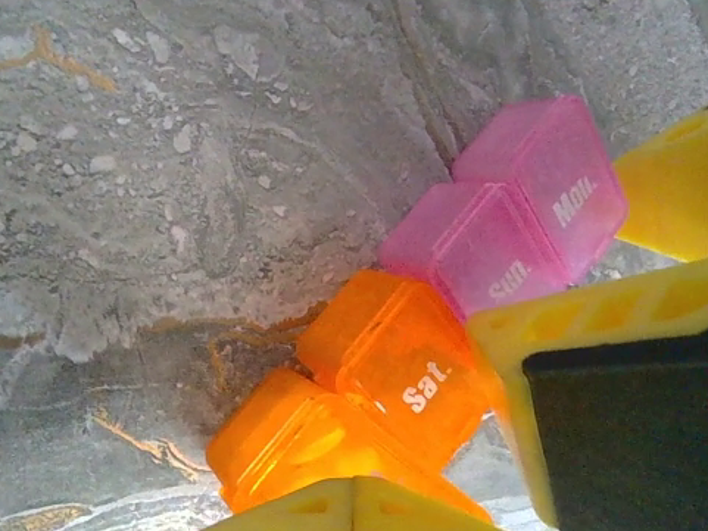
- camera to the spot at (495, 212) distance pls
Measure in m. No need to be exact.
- 0.12 m
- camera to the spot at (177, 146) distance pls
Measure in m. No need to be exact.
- 0.11 m
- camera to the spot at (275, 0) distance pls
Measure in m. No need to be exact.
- 0.12 m
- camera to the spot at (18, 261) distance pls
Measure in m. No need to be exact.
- 0.10 m
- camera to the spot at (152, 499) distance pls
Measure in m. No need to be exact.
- 0.12 m
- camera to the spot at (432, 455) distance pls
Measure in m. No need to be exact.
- 0.12 m
